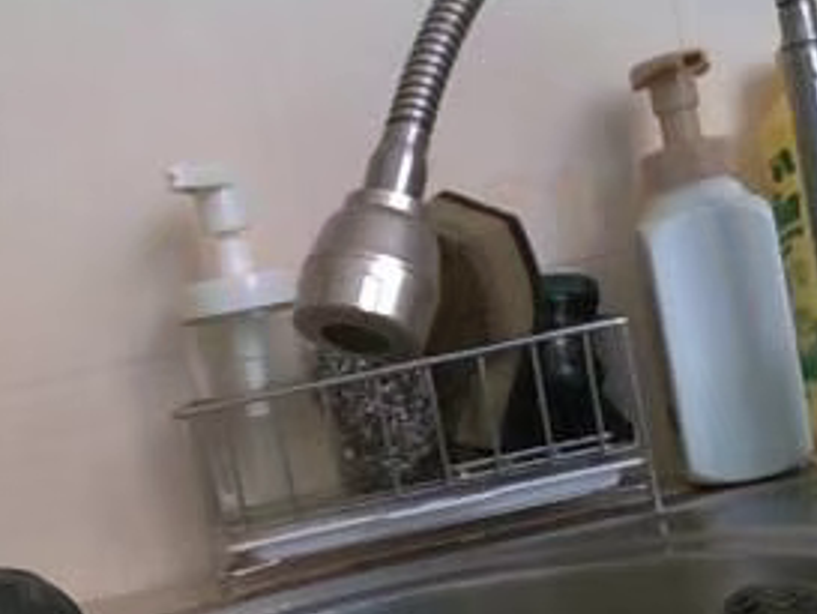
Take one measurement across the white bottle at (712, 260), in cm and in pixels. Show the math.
True size ≈ 18.7 cm
Endpoints: (673, 52), (755, 479)
Size in pixels = √((755 - 673)² + (479 - 52)²) = 435 px
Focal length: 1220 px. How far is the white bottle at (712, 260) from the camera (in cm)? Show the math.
Distance = focal length × true size / size in pixels = 1220 × 18.7 / 435 = 52.4 cm
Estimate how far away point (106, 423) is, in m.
0.603
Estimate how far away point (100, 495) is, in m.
0.609
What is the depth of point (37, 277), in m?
0.593
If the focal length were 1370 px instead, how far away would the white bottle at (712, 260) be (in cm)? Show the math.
Distance = focal length × true size / size in pixels = 1370 × 18.7 / 435 = 58.9 cm
